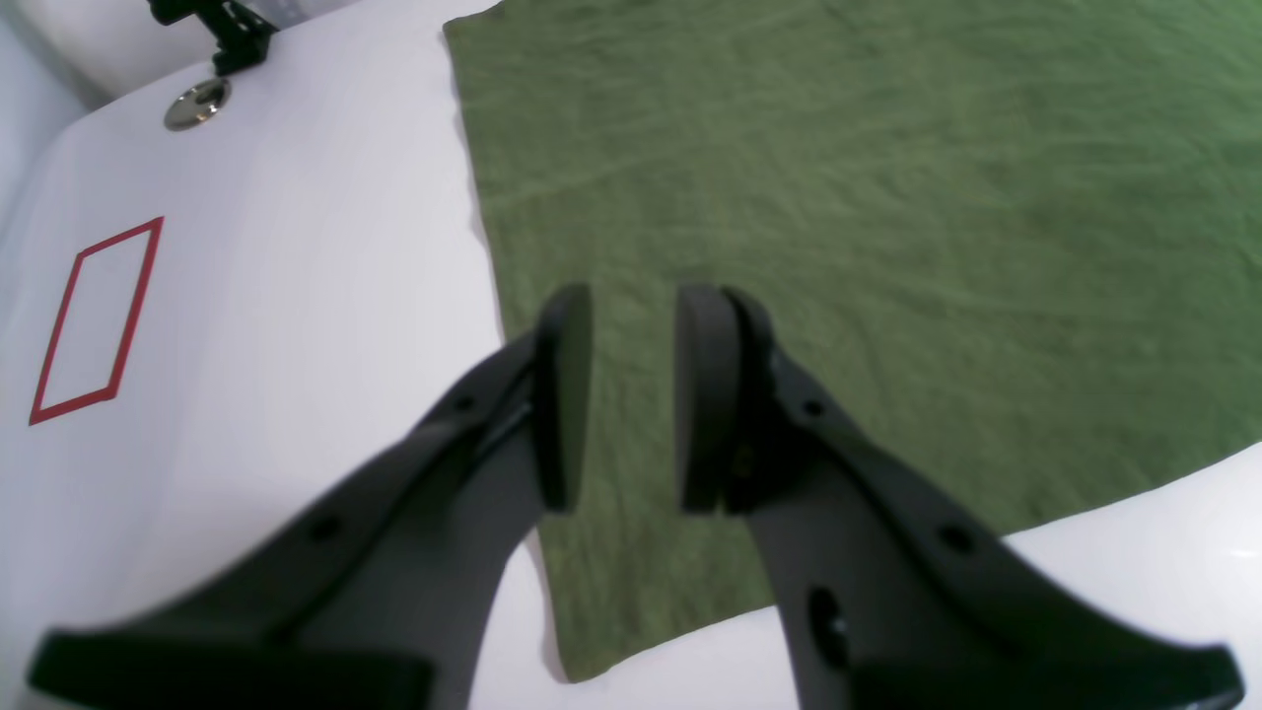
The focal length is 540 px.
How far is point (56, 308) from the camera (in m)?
0.407
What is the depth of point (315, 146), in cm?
41.4
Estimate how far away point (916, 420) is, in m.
0.229
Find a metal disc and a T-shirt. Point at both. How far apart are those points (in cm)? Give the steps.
Metal disc: at (196, 105), depth ≈ 48.0 cm
T-shirt: at (886, 196), depth ≈ 27.9 cm
Gap across the image ≈ 55.3 cm
Depth gap = 48.0 - 27.9 = 20.1 cm
Straight-line distance = √(gap across the image² + depth gap²) = √(55.3² + 20.1²) = 58.8 cm
